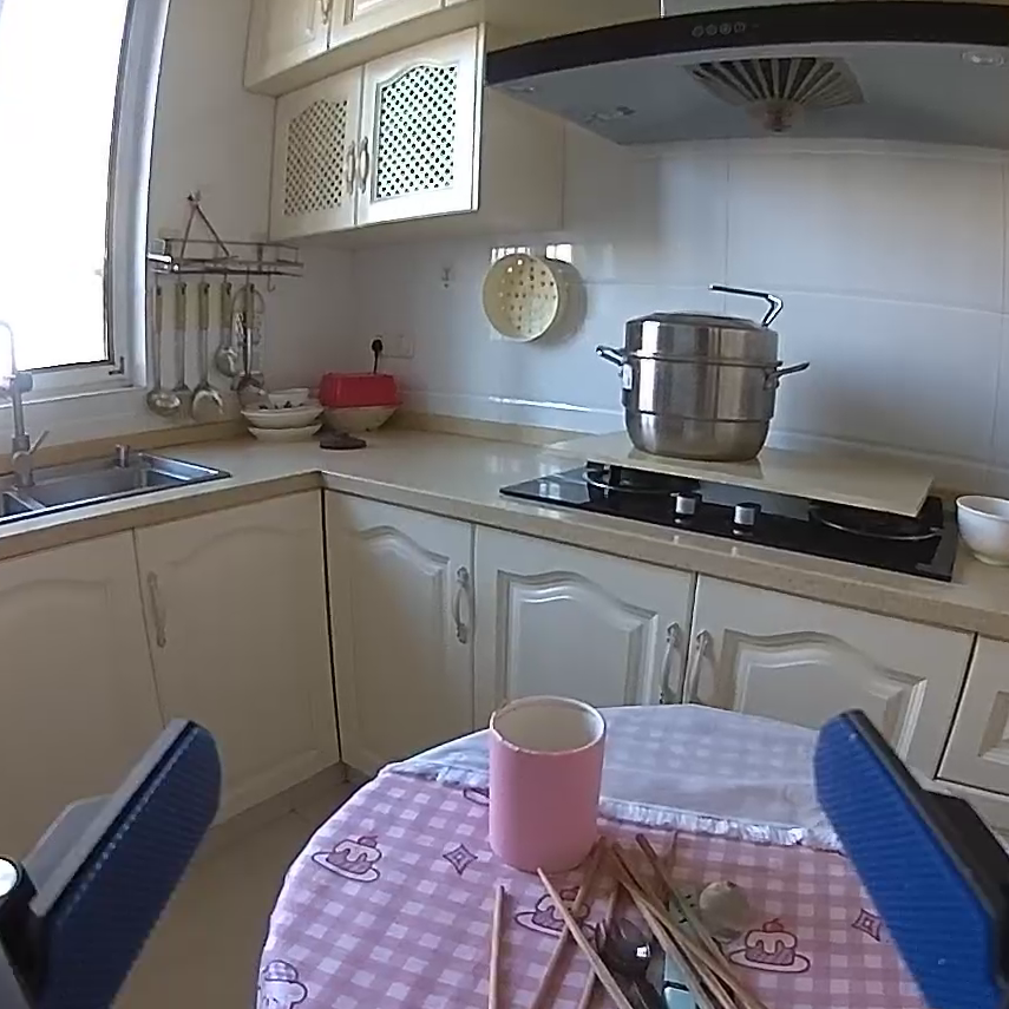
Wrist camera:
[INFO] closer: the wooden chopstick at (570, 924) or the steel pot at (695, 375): wooden chopstick
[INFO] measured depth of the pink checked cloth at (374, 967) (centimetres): 39
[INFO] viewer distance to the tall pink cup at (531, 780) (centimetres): 47
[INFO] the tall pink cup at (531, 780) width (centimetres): 8
